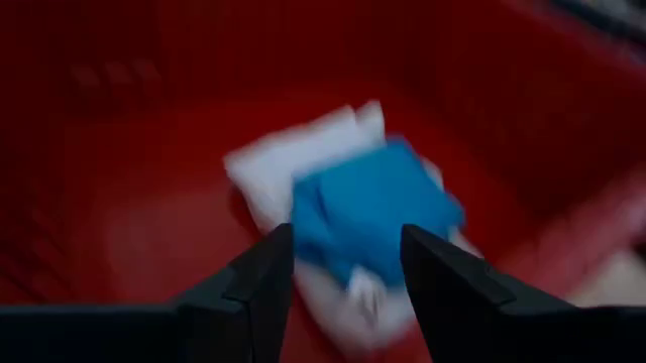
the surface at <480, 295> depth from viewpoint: 6.3 centimeters
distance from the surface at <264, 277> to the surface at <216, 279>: 1.0 centimeters
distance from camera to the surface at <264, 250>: 8.3 centimeters
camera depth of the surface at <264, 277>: 6.9 centimeters
